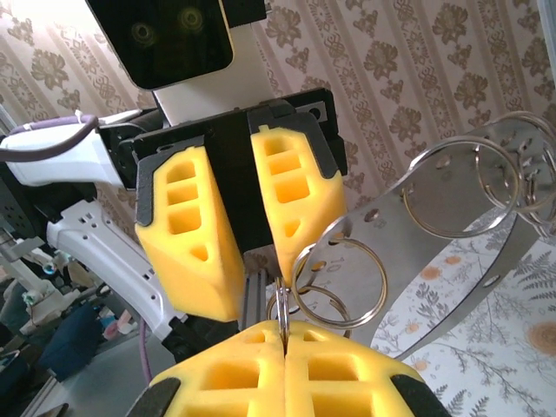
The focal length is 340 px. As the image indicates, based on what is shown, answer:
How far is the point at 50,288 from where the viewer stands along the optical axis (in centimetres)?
120.0

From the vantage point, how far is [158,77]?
135 millimetres

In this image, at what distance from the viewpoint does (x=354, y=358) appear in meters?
0.070

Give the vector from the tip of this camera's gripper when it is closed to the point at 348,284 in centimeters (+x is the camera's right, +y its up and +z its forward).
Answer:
(2.1, 1.1, 1.6)

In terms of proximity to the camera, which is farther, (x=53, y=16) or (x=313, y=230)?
(x=53, y=16)

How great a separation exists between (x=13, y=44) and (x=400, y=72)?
725 millimetres

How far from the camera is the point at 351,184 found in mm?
723

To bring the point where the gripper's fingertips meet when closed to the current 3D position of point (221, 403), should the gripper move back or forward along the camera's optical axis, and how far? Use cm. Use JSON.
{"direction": "back", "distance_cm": 3.6}

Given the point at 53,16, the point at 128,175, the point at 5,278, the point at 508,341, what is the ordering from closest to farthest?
the point at 128,175 → the point at 508,341 → the point at 53,16 → the point at 5,278

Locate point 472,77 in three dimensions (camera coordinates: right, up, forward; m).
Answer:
(0.380, 0.258, 0.665)

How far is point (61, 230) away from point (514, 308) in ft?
1.740

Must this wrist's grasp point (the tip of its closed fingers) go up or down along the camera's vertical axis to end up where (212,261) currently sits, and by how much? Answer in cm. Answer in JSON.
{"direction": "up", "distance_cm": 2.1}

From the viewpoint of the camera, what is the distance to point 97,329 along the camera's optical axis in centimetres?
87.5

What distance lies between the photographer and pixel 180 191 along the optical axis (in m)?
0.112

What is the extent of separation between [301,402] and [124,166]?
0.841 feet

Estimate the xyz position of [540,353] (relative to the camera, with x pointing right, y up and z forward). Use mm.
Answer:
(254, -141, 327)

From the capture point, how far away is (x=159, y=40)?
0.127m

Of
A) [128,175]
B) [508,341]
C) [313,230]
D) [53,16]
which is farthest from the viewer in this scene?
[53,16]

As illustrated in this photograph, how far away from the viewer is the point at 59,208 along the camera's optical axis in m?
0.396

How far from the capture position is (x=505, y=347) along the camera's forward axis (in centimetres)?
34.9

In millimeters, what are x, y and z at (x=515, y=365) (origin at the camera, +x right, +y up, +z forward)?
(230, -154, 328)

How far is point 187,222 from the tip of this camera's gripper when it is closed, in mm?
45

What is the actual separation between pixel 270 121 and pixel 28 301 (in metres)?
1.373

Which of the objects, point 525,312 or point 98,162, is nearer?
point 98,162

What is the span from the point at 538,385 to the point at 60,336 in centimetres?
90.0

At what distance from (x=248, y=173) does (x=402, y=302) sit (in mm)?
399

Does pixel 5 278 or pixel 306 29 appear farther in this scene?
pixel 5 278
